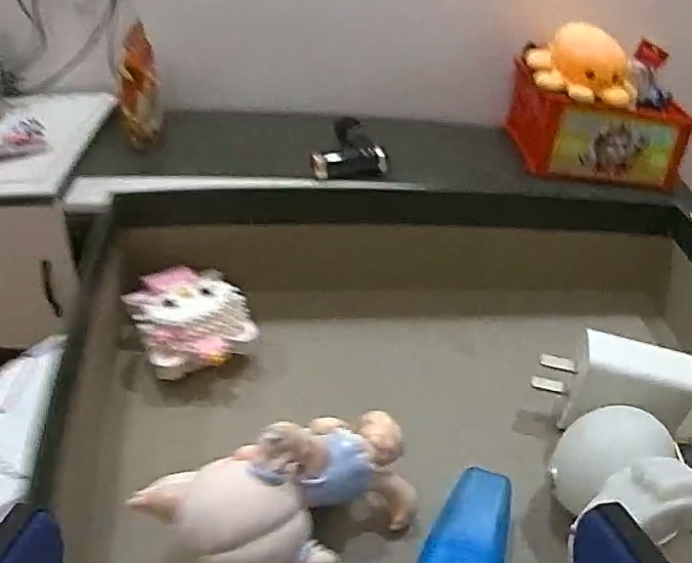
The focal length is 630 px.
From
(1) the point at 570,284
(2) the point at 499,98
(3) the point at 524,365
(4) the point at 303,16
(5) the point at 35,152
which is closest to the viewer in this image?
(3) the point at 524,365

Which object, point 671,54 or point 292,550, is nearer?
point 292,550

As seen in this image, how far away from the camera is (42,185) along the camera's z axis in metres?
0.894

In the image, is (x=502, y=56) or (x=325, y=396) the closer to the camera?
(x=325, y=396)

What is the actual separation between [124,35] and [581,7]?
901mm

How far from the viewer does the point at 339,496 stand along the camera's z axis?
0.182m

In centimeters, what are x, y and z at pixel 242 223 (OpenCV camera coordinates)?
(-4.4, -2.5, 26.8)

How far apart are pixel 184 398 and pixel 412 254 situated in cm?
12.0

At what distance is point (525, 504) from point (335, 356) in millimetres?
100

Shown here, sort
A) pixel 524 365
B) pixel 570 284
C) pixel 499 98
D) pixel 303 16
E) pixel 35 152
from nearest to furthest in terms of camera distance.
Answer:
pixel 524 365 → pixel 570 284 → pixel 35 152 → pixel 303 16 → pixel 499 98

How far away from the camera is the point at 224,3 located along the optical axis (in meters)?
1.094

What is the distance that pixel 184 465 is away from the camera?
21.4cm

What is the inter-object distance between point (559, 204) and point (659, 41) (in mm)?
1146

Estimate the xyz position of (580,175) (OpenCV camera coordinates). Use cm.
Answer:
(43.8, -20.2, 111.1)

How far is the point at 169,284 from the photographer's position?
0.256 metres

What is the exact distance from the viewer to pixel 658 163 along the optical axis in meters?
1.095

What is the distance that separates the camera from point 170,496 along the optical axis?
16.4 centimetres

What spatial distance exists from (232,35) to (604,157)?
732mm

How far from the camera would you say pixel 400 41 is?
3.814 feet

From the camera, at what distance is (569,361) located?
0.259m

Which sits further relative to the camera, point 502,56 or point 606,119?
point 502,56

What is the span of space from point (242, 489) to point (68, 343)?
0.076 meters

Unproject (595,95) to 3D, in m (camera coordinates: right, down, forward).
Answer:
(0.436, -0.328, 1.010)
